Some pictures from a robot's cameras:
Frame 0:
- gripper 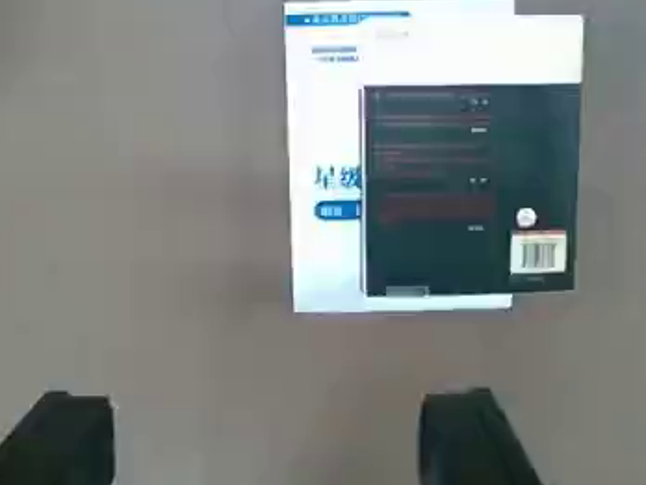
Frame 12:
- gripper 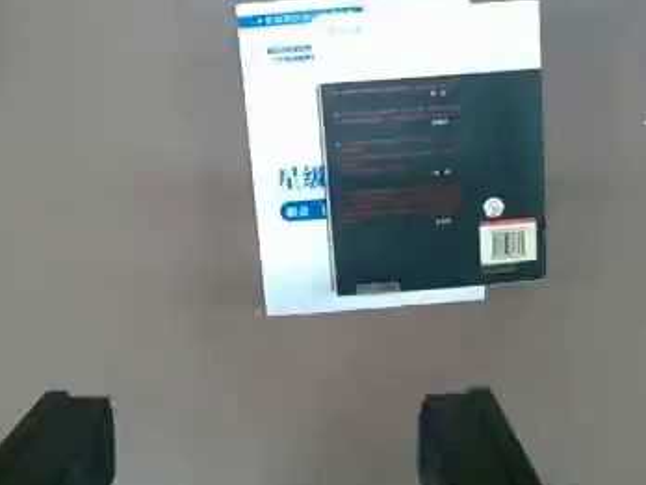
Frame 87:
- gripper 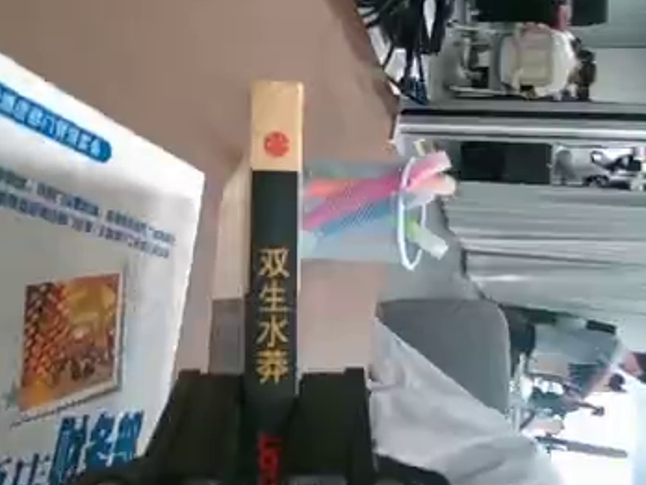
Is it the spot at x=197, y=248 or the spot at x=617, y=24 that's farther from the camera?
spot at x=617, y=24
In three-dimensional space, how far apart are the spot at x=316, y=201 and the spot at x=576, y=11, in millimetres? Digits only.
6192
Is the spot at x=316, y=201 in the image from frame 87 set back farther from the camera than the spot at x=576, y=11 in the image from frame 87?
no
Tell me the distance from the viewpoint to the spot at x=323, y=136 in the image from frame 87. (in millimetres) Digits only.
654
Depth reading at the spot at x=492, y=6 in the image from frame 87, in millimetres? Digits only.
6134
